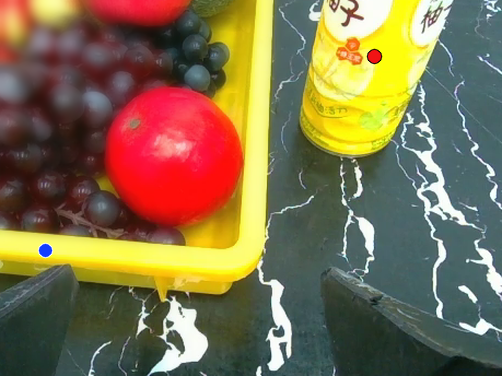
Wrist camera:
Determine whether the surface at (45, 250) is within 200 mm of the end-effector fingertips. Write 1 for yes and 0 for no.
1
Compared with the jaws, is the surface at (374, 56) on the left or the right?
right
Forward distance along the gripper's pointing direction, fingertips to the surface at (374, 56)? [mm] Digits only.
137
